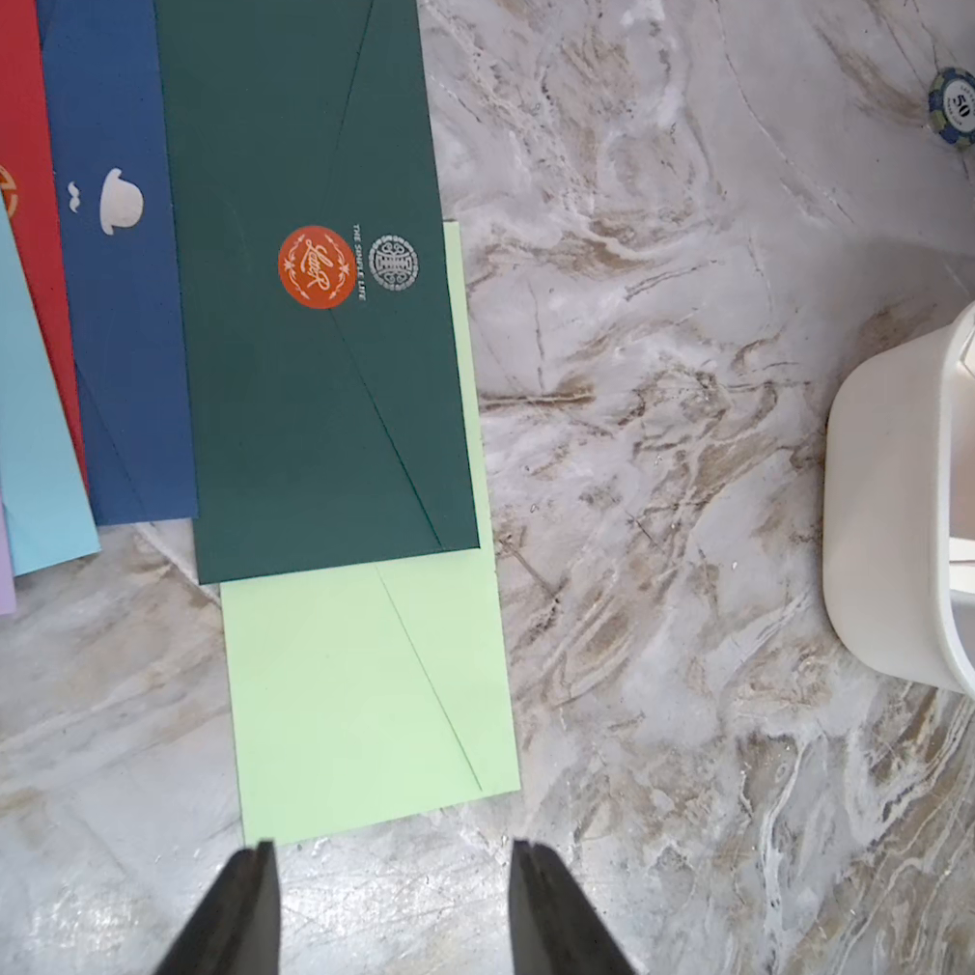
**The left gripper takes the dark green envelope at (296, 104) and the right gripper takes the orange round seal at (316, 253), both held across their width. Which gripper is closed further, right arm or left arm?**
Right arm.

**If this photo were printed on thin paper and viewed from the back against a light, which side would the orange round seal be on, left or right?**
Right.

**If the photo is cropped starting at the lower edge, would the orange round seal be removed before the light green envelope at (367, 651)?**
No.

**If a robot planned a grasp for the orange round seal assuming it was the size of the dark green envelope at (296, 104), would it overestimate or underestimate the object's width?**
Overestimate.

